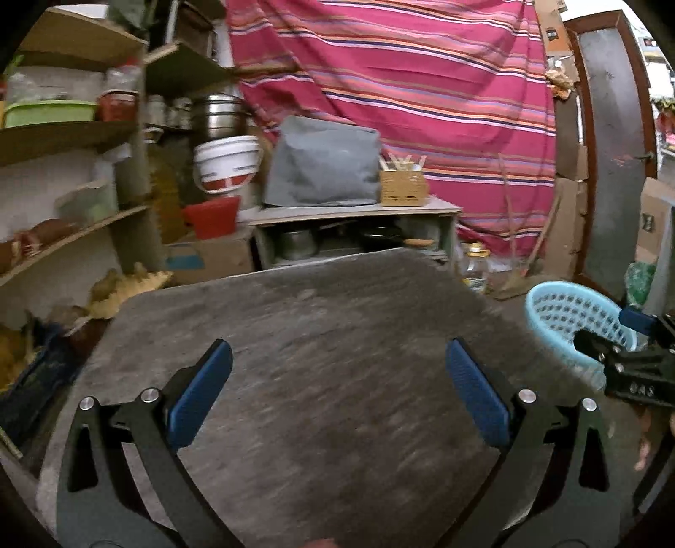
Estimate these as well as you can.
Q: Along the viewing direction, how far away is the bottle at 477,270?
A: ~1159 mm.
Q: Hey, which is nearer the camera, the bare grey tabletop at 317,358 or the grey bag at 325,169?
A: The bare grey tabletop.
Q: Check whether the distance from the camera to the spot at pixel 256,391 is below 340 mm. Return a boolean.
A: True
